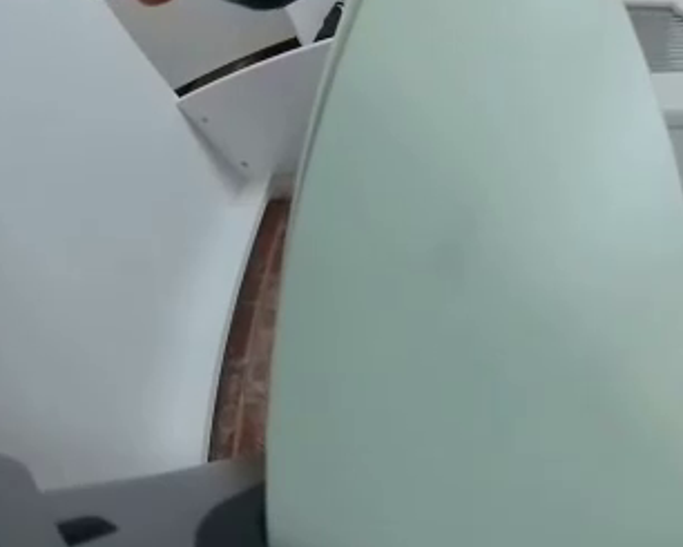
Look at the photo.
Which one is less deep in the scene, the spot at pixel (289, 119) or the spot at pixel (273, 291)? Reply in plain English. Looks like the spot at pixel (289, 119).
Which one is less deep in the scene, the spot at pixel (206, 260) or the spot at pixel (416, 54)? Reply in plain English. Looks like the spot at pixel (416, 54).
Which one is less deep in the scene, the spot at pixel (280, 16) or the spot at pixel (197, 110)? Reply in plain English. Looks like the spot at pixel (197, 110).
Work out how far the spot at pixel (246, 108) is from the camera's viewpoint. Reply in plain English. It's about 0.62 meters away.
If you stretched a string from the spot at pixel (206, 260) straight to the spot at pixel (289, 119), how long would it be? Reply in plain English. Roughly 0.32 meters in a straight line.
